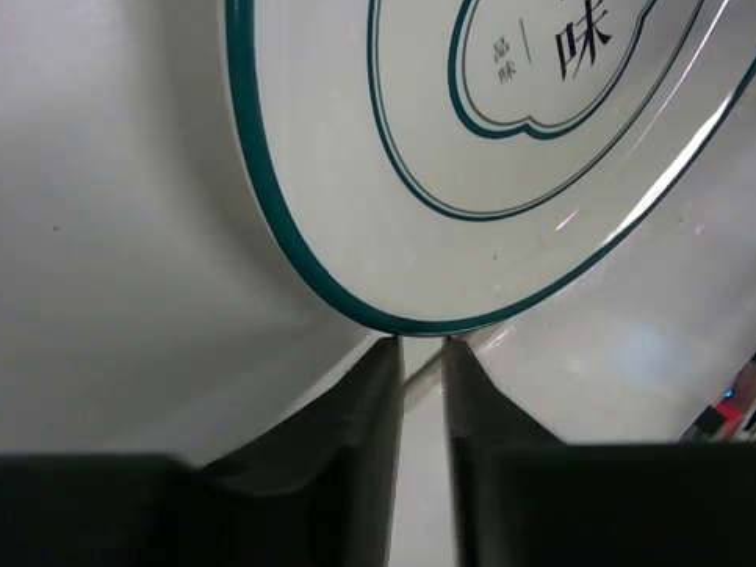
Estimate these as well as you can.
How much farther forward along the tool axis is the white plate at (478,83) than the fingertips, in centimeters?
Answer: 3.3 cm
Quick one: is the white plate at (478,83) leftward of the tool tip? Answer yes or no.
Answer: no
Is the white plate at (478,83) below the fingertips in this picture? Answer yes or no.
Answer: no
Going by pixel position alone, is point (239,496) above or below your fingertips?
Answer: below
